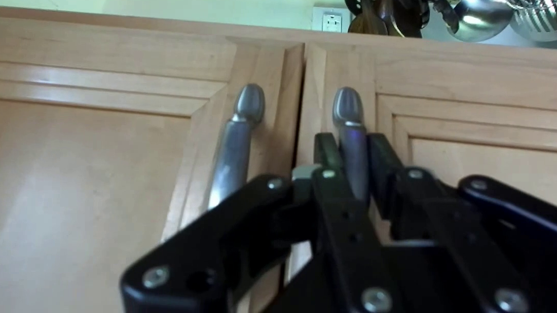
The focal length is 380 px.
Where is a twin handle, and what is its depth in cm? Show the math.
Location: (236, 146)
Endpoints: (219, 143), (249, 151)
Apparent span = √((249 - 219)² + (151 - 143)²) = 31 px
Physical span ≈ 1.4 cm
Depth = focal length × physical span / apparent span = 380 × 1.4 / 31 = 17.2 cm
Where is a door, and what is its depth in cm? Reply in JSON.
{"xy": [544, 179], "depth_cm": 19.1}
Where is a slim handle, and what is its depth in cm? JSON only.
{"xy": [353, 143], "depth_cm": 16.5}
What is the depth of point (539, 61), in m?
0.221
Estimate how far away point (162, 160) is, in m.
0.198
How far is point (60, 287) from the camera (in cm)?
17.1
